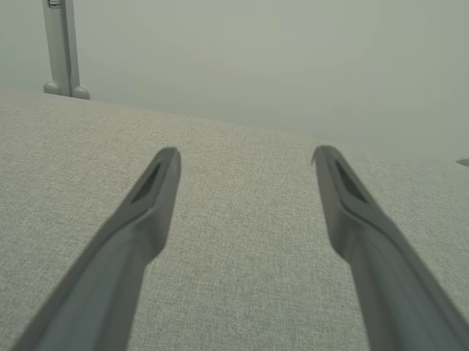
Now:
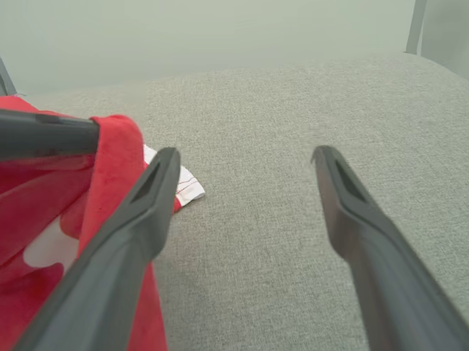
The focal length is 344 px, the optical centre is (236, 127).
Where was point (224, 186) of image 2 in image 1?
[268, 283]
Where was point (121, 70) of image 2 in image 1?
[180, 94]
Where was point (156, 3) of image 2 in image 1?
[234, 44]
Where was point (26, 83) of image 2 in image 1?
[89, 80]
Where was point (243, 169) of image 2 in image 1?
[291, 268]
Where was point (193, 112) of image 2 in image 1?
[249, 178]
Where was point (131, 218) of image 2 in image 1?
on the gripper
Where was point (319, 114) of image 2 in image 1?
hidden
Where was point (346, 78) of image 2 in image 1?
[413, 187]
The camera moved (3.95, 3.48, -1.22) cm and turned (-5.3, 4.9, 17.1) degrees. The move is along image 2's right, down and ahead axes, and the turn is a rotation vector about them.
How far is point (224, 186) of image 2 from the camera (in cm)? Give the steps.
In image 1: (268, 283)
Lens distortion: small
Without the rotation = (268, 283) rotated by (5.3, -4.9, -17.1) degrees = (276, 234)
Parallax in x = 276 - 224 = 52 px
Pixels from centre = 276 - 236 = 40 px
Depth = (focal length · move right - pixels from centre · move ahead) / parallax = (344 · 3.95 - 40 · (-1.22)) / 52 = (1358.8 - (-48.8)) / 52 = 1407.6 / 52 = 27.1 cm
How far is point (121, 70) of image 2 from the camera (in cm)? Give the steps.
In image 1: (180, 94)
Lens distortion: small
Without the rotation = (180, 94) rotated by (5.3, -4.9, -17.1) degrees = (137, 84)
Parallax in x = 137 - 121 = 16 px
Pixels from centre = 137 - 236 = -99 px
Depth = (focal length · move right - pixels from centre · move ahead) / parallax = (344 · 3.95 - (-99) · (-1.22)) / 16 = (1358.8 - 120.78) / 16 = 1238.02 / 16 = 77.4 cm
